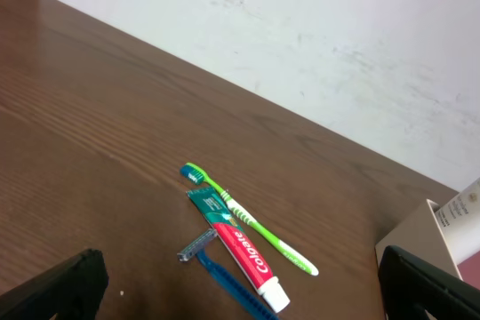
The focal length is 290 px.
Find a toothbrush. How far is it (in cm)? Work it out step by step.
Pixel: (193, 172)
Endpoints: (184, 165), (318, 272)
Apparent span = √((318 - 184)² + (272 - 165)²) = 171 px
True span ≈ 18.4 cm
Distance = focal length · true span / apparent span = 290 · 18.4 / 171 = 31.2 cm
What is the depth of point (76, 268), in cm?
8.4
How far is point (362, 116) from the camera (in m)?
0.573
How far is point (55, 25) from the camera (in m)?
0.504
